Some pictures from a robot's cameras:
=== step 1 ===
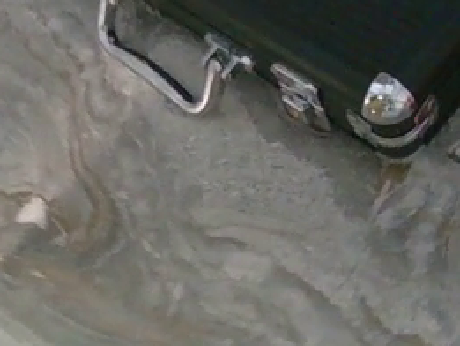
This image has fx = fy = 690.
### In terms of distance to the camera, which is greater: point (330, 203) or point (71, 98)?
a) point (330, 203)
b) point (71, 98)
b

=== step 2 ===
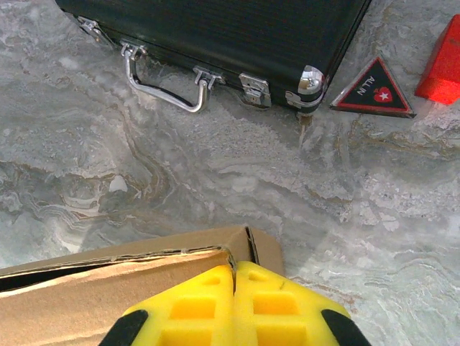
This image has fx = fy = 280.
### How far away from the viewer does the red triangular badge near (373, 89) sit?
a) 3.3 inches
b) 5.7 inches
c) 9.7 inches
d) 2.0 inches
c

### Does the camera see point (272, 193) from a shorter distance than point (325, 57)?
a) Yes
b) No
b

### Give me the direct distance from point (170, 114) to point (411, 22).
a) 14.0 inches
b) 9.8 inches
b

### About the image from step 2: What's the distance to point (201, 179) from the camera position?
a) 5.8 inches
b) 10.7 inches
b

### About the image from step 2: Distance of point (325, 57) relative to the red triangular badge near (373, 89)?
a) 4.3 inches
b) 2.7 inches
b

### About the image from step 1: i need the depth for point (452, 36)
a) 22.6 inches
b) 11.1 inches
b

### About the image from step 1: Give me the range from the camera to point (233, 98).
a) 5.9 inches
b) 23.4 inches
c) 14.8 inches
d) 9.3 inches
c

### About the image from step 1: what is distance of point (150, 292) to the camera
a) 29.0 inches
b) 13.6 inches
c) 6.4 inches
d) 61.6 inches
b

